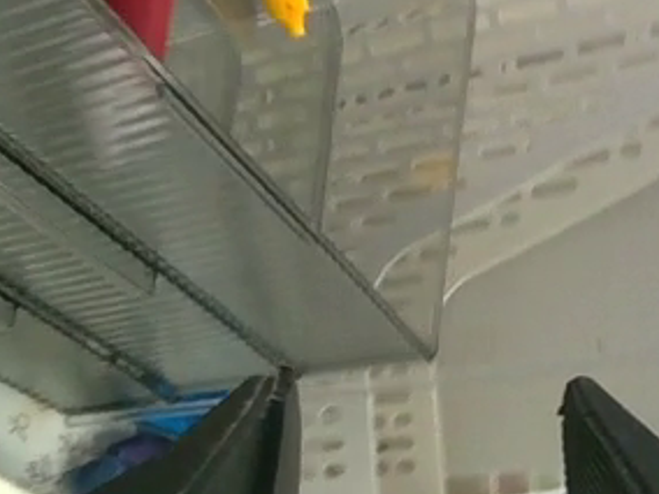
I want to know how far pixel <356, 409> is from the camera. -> 44.9 centimeters.
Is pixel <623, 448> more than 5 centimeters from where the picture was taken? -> Yes.
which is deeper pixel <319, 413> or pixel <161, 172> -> Pixel <319, 413>.
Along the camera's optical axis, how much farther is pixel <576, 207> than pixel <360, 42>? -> 7.8 centimeters.
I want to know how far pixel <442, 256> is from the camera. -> 34.9 centimeters.
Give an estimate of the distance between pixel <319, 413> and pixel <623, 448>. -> 35.8 centimeters.
